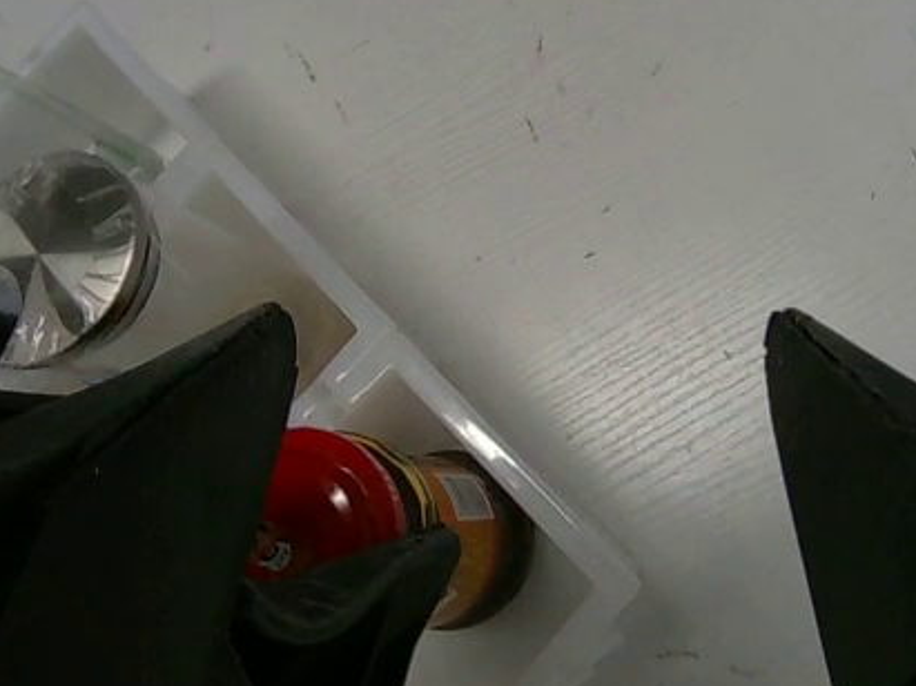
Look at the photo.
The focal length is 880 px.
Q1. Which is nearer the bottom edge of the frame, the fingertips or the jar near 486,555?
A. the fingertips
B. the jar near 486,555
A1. B. the jar near 486,555

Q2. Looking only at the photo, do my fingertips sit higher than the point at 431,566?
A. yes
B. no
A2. A. yes

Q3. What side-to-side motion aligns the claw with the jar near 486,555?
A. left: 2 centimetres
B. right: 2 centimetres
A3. A. left: 2 centimetres

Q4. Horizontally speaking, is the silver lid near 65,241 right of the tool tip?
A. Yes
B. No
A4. B. No

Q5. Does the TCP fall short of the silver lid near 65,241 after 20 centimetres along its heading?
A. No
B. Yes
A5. A. No

